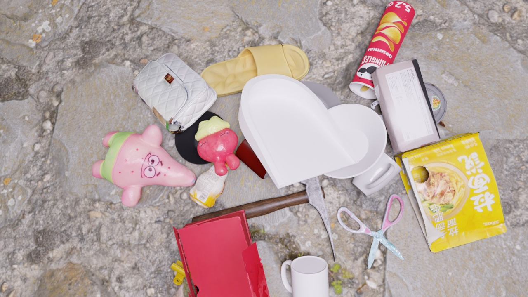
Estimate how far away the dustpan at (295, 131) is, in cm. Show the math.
Endpoints: (266, 74), (329, 172)
Physical span ~ 24.2 cm
Span in pixels = sqrt((329 - 266)**2 + (172 - 74)**2) = 117 px
Focal length ~ 380 px
Depth = focal length * physical span / span in pixels = 380 * 24.2 / 117 = 78.6 cm
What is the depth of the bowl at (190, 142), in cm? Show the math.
Endpoints: (207, 111), (193, 163)
Physical span ~ 12.5 cm
Span in pixels = sqrt((207 - 193)**2 + (163 - 111)**2) = 54 px
Depth = focal length * physical span / span in pixels = 380 * 12.5 / 54 = 88.0 cm
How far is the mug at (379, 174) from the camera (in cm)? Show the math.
Endpoints: (359, 190), (394, 161)
Physical span ~ 9.5 cm
Span in pixels = sqrt((394 - 359)**2 + (190 - 161)**2) = 45 px
Depth = focal length * physical span / span in pixels = 380 * 9.5 / 45 = 80.2 cm
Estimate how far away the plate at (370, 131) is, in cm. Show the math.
Endpoints: (351, 103), (351, 177)
Physical span ~ 16.1 cm
Span in pixels = 177 - 103 = 74 px
Depth = focal length * physical span / span in pixels = 380 * 16.1 / 74 = 82.7 cm
